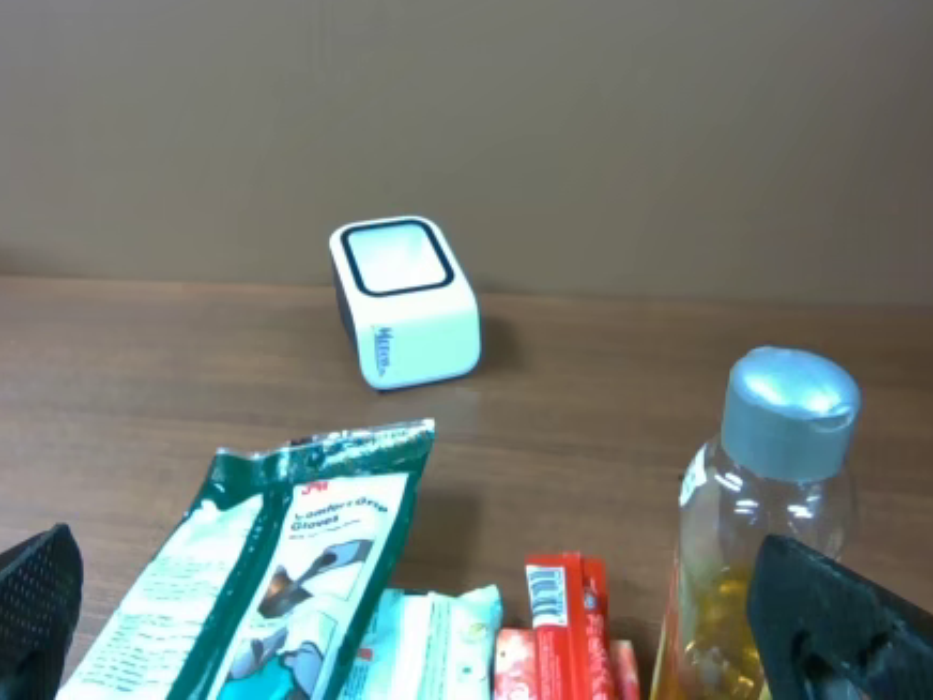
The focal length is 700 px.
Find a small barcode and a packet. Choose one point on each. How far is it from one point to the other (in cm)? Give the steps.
Small barcode: at (542, 574), depth ≈ 29.0 cm
Packet: at (238, 621), depth ≈ 29.3 cm
Offset across the image ≈ 13.0 cm
Depth offset = 29.3 - 29.0 = 0.3 cm
Total distance = √(offset across the image² + depth offset²) = √(13.0² + 0.3²) = 13.0 cm
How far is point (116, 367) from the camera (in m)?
0.54
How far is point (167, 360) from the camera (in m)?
0.55
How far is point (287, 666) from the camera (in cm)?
24.9
